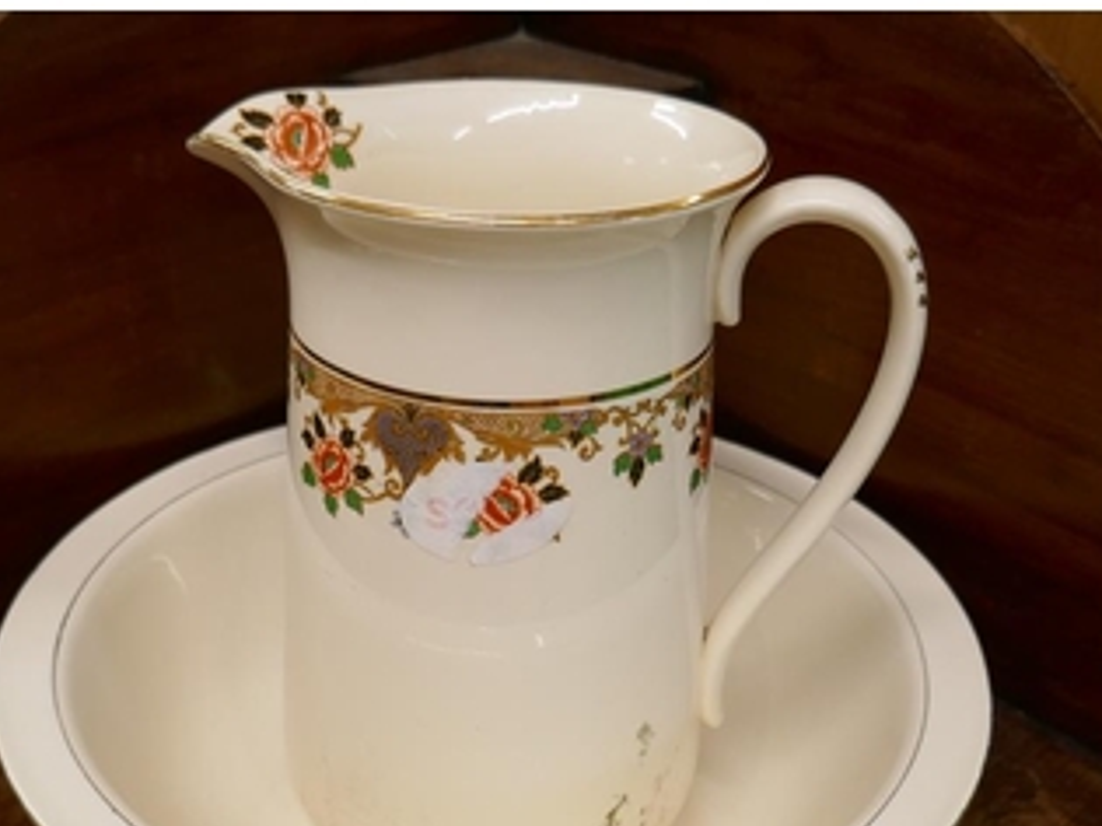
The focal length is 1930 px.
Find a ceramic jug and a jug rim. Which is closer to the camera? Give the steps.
Ceramic jug: at (519, 460), depth ≈ 60.4 cm
Jug rim: at (606, 190), depth ≈ 66.9 cm
Compare the depths: 60.4 < 66.9
Answer: ceramic jug
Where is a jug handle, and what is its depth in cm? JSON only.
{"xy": [876, 407], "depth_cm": 64.4}
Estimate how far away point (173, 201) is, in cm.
78.2
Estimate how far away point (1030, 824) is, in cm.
72.6
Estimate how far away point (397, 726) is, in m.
0.650
